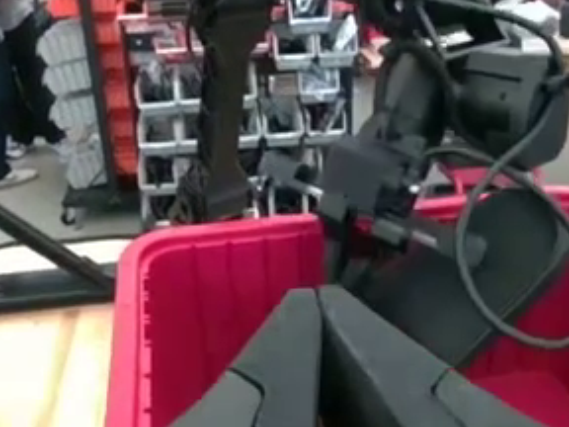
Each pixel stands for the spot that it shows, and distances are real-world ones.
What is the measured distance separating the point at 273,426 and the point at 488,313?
1.344ft

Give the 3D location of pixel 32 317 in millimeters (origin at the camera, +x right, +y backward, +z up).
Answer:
(-320, -792, -131)

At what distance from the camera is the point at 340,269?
0.51 metres

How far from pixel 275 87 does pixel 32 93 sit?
1.56 meters

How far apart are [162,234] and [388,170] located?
0.697ft

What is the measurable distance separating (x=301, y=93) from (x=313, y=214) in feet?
6.02

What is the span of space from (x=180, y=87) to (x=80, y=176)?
783 millimetres

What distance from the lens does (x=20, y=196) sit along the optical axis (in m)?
2.99

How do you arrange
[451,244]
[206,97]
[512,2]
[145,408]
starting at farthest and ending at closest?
[512,2], [206,97], [451,244], [145,408]

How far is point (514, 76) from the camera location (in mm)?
423

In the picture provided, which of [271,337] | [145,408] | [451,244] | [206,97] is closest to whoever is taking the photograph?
[271,337]

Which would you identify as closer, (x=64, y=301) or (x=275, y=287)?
(x=275, y=287)

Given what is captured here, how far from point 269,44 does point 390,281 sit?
191.8 centimetres

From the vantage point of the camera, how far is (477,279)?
0.46 meters

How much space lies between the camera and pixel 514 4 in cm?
250.9

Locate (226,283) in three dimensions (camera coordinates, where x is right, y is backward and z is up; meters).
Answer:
(-0.053, -0.567, -0.062)

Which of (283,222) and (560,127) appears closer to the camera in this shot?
(560,127)

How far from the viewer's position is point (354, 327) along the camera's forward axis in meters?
0.09

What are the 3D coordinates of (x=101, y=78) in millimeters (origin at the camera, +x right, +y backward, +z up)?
(-750, -2560, 553)

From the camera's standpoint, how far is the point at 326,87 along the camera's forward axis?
2338mm

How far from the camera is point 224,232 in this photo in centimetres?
55.3

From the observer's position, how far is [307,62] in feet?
7.49

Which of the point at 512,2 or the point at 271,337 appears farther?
the point at 512,2
